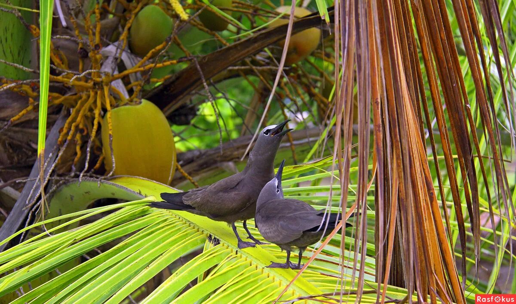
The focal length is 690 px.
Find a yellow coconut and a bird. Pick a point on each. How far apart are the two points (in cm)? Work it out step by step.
Yellow coconut: at (139, 142), depth: about 147.5 cm
Bird: at (233, 187), depth: about 136.7 cm
Gap across the image: about 22.4 cm
Depth gap = 147.5 - 136.7 = 10.8 cm
Distance = sqrt(gap across the image^2 + depth gap^2) = sqrt(22.4^2 + 10.8^2) = 24.9 cm
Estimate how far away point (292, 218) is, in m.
1.127
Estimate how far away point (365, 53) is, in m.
0.815
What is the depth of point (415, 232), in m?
0.853
